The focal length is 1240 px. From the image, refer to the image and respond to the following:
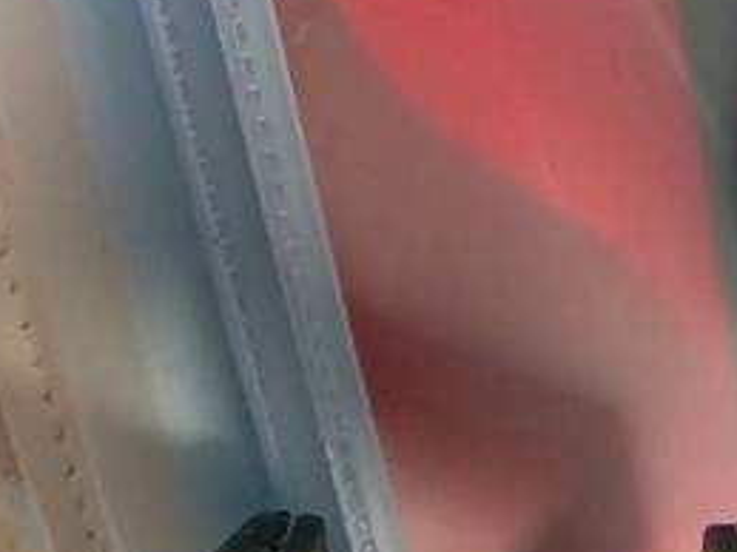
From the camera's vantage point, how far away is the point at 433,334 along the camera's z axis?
9.6cm

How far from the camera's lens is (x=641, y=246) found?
101 millimetres

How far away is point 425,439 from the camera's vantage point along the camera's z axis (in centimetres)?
9.7

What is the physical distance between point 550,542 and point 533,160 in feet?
0.106

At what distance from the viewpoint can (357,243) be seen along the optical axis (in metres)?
0.092

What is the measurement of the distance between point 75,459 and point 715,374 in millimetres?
54

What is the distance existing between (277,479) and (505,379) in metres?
0.019

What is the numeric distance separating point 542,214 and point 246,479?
0.031m

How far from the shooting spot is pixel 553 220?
9.8cm

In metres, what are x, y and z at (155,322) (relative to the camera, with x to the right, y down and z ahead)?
(-0.015, 0.003, 0.094)

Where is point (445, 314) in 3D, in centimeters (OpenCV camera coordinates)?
(0.6, 0.3, 9.6)

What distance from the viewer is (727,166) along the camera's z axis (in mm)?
104

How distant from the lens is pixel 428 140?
9.2 centimetres

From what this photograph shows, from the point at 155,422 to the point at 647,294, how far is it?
1.61 inches

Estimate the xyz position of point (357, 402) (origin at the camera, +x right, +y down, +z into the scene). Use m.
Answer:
(-0.001, 0.009, 0.095)

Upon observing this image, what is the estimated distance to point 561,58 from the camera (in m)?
0.094

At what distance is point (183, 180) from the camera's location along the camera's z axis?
0.092 metres

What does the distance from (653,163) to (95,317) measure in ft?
0.149
